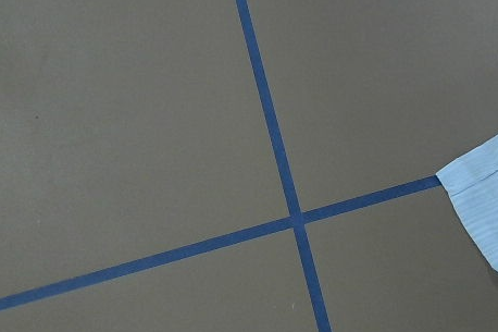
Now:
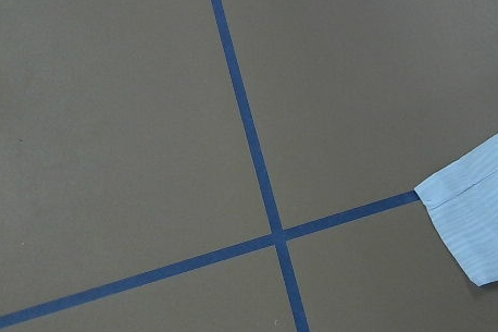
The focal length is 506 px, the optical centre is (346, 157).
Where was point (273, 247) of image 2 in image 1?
[291, 230]
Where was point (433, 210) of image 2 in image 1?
[455, 196]
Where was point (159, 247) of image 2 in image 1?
[175, 228]
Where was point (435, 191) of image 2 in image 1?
[457, 176]
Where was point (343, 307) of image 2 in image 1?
[361, 292]
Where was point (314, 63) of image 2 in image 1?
[335, 44]
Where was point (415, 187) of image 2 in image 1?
[437, 172]
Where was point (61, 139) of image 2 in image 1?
[77, 117]
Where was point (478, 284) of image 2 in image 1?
out of view
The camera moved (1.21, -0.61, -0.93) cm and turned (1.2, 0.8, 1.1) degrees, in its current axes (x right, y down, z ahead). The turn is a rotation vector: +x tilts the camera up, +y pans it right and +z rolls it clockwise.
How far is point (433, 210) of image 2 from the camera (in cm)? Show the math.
In image 1: (455, 196)
Lens distortion: small
Without the rotation = (455, 196) rotated by (-1.2, -0.8, -1.1) degrees = (449, 205)
Parallax in x = 449 - 433 = 16 px
Pixels from centre = 449 - 346 = 103 px
Depth = (focal length * move right - pixels from centre * move ahead) / parallax = (506 * 1.21 - 103 * (-0.93)) / 16 = (612.26 - (-95.79)) / 16 = 708.05 / 16 = 44.3 cm
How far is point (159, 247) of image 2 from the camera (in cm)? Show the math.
In image 1: (175, 228)
Lens distortion: small
Without the rotation = (175, 228) rotated by (-1.2, -0.8, -1.1) degrees = (168, 243)
Parallax in x = 168 - 159 = 9 px, too small to triangulate
Estimated depth ~ 44.4 cm
